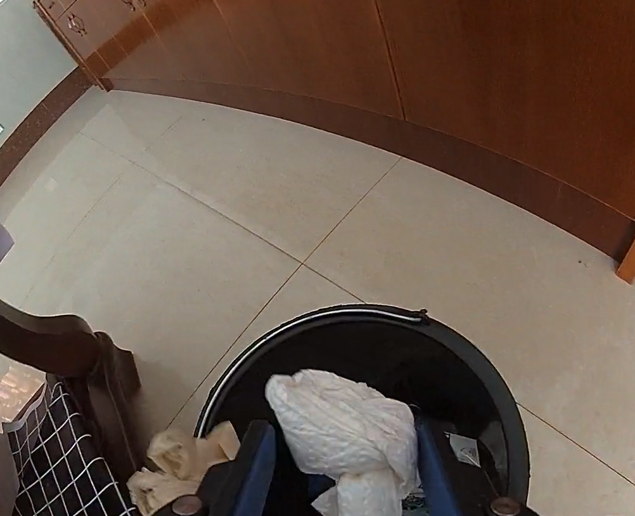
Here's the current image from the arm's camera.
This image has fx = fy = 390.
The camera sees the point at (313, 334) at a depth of 29.3 cm.
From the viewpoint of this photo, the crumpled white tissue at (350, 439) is 9.1 cm away.
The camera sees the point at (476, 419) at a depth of 24.9 cm.
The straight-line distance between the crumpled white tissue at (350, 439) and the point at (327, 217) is 59.7 cm.
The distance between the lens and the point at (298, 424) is 9.8 cm.
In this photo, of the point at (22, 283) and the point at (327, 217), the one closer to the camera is the point at (327, 217).
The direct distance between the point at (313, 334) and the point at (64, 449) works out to 46.6 cm.
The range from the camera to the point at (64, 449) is 44.5 cm.
